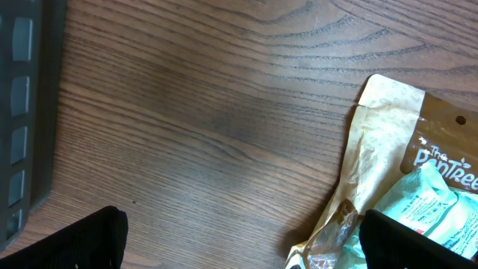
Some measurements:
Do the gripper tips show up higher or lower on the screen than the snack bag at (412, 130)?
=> Lower.
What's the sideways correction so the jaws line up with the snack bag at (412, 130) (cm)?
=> Right 13.6 cm.
